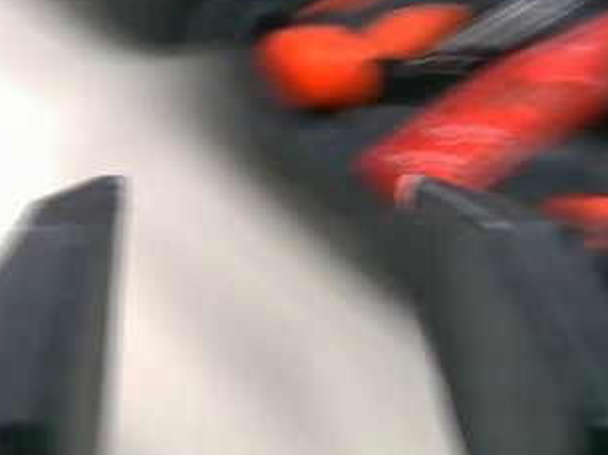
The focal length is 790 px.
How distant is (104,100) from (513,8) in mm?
115

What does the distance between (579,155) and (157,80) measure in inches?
4.24

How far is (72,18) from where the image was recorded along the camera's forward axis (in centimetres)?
22.3

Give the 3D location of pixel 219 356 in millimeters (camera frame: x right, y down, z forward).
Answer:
(-17, 25, 158)

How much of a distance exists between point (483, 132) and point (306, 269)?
5.1 centimetres

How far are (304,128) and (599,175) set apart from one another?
0.07m

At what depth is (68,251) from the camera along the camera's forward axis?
2.93 inches

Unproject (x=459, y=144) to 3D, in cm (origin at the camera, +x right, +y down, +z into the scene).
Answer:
(3.4, -1.9, 18.0)

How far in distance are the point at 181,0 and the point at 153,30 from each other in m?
0.01

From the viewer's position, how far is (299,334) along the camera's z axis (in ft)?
0.54

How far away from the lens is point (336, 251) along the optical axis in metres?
0.18

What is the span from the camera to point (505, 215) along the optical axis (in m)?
0.09

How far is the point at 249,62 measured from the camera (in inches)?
7.49

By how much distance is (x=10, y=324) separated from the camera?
0.07 m

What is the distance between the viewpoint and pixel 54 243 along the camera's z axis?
0.247ft

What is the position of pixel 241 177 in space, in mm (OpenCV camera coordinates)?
(-16, -12, 194)

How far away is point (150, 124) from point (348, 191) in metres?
0.06

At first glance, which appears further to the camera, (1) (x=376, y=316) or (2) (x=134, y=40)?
(2) (x=134, y=40)

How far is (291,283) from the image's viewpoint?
0.17 m
